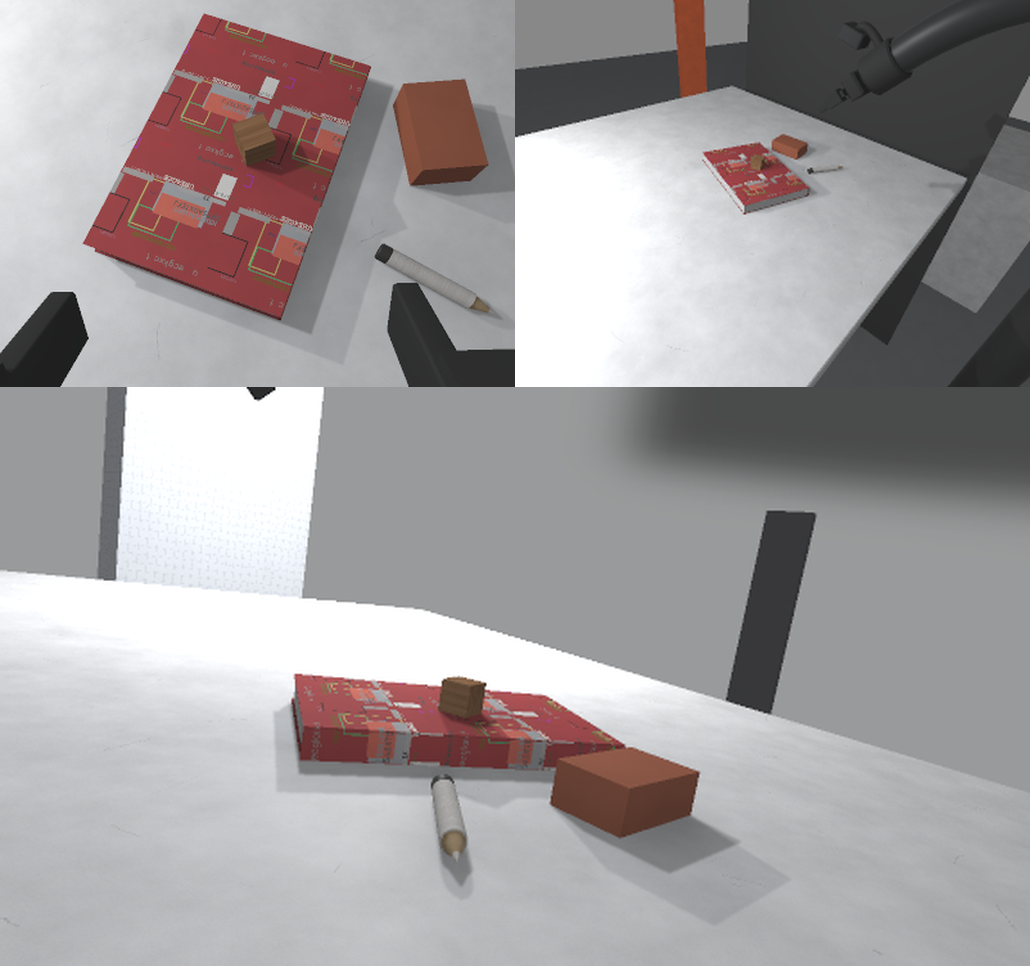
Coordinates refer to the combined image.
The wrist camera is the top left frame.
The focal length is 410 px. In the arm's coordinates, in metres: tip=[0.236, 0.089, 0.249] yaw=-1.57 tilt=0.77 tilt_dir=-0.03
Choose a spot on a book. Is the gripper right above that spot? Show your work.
Book: pixel (206, 179)
Going straight down, the gripper lands at: (256, 347)
Offset right in the picture ≈ -0.038 m
Offset up in the picture ≈ 0.129 m
Picture right, in the arm's axes = (cos(yaw), sin(yaw)) = (cos(-1.57), sin(-1.57)) = (0.001, -1.000)
Picture up, in the arm's axes = (-sin(yaw), cos(yaw)) = (1.000, 0.001)
Move = offset right * picture right + offset up * picture up = -0.038 * (0.001, -1.000) + 0.129 * (1.000, 0.001) = (0.129, 0.038) m
Goal = tip + move = (0.236, 0.089) + (0.129, 0.038) = (0.365, 0.127) m
Distance to move = sqrt(0.129^2 + 0.038^2) = 0.134 m
Lined up (within 0.02 m)? 0.134 >= 0.02, so no
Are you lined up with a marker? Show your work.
Marker: pixel (431, 279)
Going straight down, the gripper lands at: (256, 347)
Offset right in the picture ≈ 0.135 m
Offset up in the picture ≈ 0.047 m
Picture right, in the arm's axes = (cos(yaw), sin(yaw)) = (cos(-1.57), sin(-1.57)) = (0.001, -1.000)
Picture up, in the arm's axes = (-sin(yaw), cos(yaw)) = (1.000, 0.001)
Move = offset right * picture right + offset up * picture up = 0.135 * (0.001, -1.000) + 0.047 * (1.000, 0.001) = (0.047, -0.135) m
Goal = tip + move = (0.236, 0.089) + (0.047, -0.135) = (0.283, -0.046) m
Distance to move = sqrt(0.047^2 + (-0.135)^2) = 0.143 m
Lined up (within 0.02 m)? 0.143 >= 0.02, so no
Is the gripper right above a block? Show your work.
Block: pixel (254, 139)
Going straight down, the gripper lands at: (256, 347)
Offset right in the picture ≈ 0.001 m
Offset up in the picture ≈ 0.150 m
Picture right, in the arm's axes = (cos(yaw), sin(yaw)) = (cos(-1.57), sin(-1.57)) = (0.001, -1.000)
Picture up, in the arm's axes = (-sin(yaw), cos(yaw)) = (1.000, 0.001)
Move = offset right * picture right + offset up * picture up = 0.001 * (0.001, -1.000) + 0.150 * (1.000, 0.001) = (0.150, -0.001) m
Goal = tip + move = (0.236, 0.089) + (0.150, -0.001) = (0.386, 0.088) m
Distance to move = sqrt(0.150^2 + (-0.001)^2) = 0.150 m
Lined up (within 0.02 m)? 0.150 >= 0.02, so no
